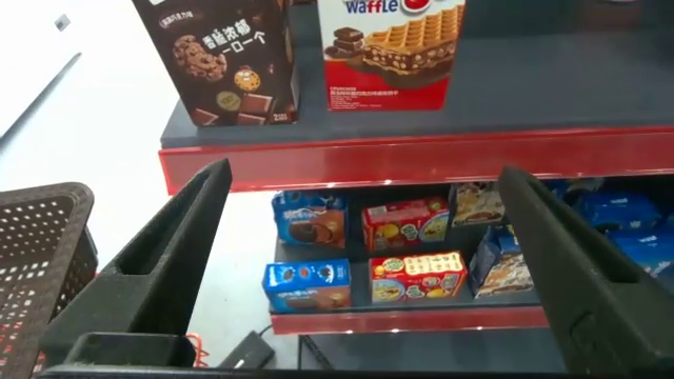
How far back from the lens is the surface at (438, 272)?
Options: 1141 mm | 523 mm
523 mm
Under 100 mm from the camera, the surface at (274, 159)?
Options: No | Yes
No
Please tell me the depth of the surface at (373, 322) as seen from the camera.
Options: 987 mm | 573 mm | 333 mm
573 mm
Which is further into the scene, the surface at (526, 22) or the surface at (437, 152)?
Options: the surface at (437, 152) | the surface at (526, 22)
the surface at (526, 22)
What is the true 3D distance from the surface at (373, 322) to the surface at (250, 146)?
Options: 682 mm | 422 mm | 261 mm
422 mm
